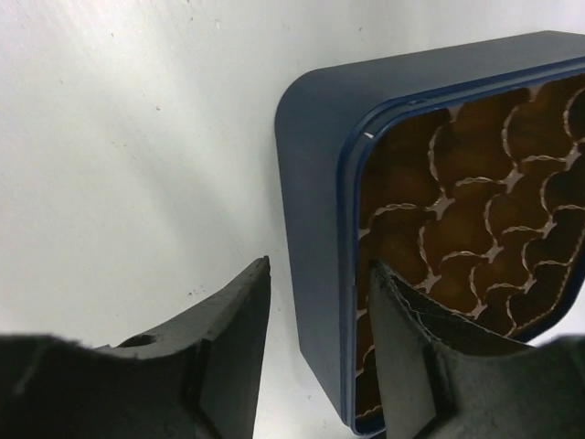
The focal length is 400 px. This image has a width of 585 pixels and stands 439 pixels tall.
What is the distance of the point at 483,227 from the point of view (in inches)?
8.83

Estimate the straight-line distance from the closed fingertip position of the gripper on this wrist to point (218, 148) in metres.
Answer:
0.06

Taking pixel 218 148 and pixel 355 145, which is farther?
pixel 218 148

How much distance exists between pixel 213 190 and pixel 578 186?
209 mm

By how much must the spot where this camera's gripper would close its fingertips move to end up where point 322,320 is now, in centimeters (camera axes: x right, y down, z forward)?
(0.4, 3.0, 3.4)

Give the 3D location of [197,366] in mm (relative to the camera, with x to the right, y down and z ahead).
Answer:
(-13, 21, 57)

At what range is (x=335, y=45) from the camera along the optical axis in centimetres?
16.1

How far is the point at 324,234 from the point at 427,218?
89 millimetres

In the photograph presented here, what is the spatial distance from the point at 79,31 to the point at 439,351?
13.5cm

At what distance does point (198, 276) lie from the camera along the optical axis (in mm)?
187

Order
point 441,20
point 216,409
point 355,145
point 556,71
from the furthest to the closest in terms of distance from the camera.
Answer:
1. point 441,20
2. point 556,71
3. point 355,145
4. point 216,409

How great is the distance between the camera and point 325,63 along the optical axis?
16.3 centimetres

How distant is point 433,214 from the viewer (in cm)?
21.2

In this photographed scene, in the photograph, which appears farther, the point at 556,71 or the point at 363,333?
the point at 363,333

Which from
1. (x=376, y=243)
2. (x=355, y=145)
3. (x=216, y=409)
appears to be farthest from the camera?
(x=376, y=243)

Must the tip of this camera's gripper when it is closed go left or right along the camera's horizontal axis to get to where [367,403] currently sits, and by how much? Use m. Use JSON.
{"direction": "right", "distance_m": 0.031}

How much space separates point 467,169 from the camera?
21.0 cm

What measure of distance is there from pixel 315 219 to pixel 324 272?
0.074 feet

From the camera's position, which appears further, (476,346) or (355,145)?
(355,145)

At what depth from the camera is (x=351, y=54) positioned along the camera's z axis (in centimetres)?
16.6

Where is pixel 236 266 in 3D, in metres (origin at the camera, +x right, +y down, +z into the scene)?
(-0.027, 0.023, 0.194)

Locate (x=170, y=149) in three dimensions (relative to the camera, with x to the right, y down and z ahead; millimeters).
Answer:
(-46, -27, 154)

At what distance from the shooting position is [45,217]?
148 mm

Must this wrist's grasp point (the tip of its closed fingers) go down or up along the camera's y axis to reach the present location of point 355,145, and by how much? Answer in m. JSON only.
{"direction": "up", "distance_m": 0.040}

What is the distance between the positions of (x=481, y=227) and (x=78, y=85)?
0.21 metres

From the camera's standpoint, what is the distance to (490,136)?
20.8cm

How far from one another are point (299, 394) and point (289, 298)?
9.1 centimetres
